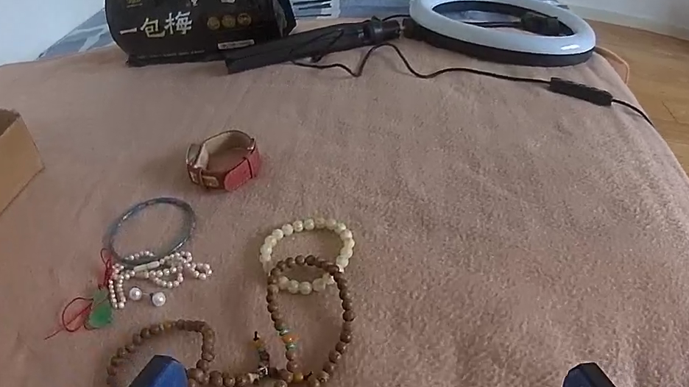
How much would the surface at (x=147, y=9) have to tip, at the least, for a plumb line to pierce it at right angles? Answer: ~74 degrees
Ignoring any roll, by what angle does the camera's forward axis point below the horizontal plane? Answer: ~41 degrees
